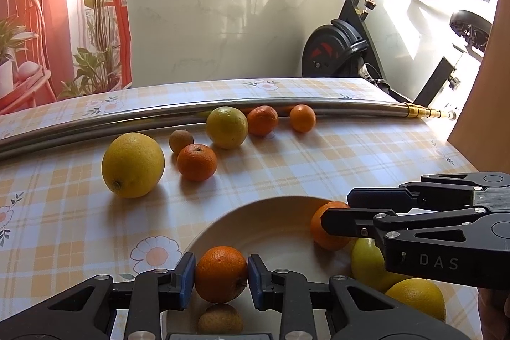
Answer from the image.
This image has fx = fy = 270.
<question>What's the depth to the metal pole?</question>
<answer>28 centimeters</answer>
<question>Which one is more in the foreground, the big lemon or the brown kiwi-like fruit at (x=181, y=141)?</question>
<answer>the big lemon</answer>
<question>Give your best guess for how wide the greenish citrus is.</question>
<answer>5 centimeters</answer>
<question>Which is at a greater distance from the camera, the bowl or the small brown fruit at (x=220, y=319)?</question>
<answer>the bowl</answer>
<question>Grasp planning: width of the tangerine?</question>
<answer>4 centimeters</answer>
